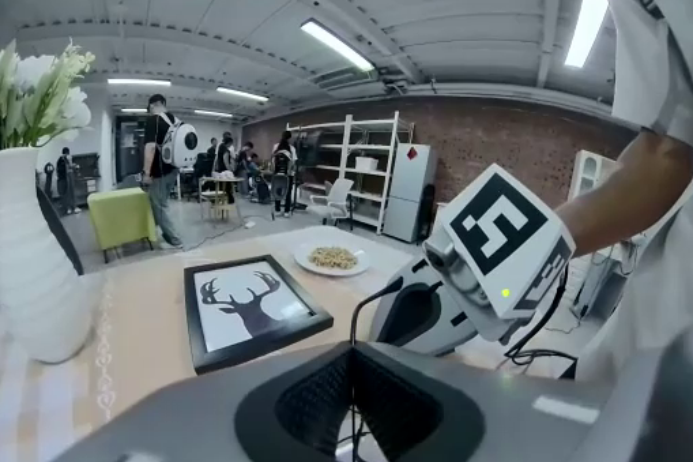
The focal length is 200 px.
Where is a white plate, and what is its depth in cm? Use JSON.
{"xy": [307, 247], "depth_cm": 42.8}
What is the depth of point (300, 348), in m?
0.196
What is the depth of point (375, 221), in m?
3.466
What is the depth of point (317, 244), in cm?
45.3
